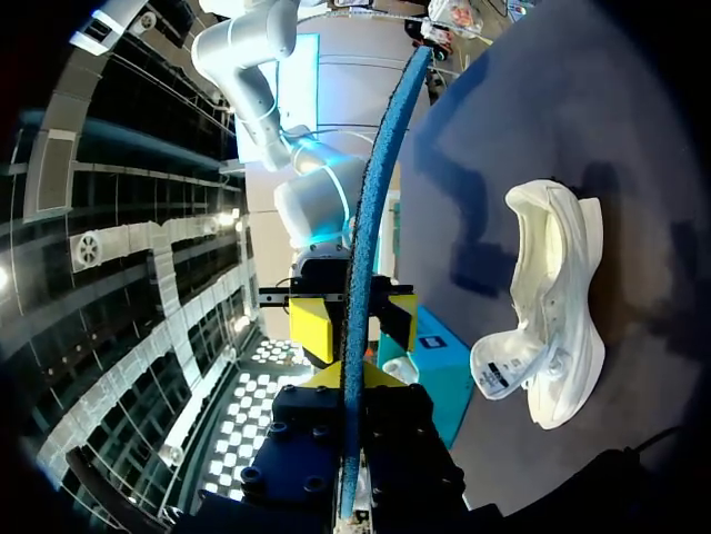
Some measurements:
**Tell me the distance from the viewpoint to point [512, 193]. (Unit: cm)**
18.4 cm

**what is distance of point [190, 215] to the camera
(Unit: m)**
4.488 m

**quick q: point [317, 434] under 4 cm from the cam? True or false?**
False

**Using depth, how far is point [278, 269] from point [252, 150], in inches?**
48.2 in

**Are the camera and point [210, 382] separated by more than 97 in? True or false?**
True

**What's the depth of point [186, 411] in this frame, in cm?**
363.6 cm

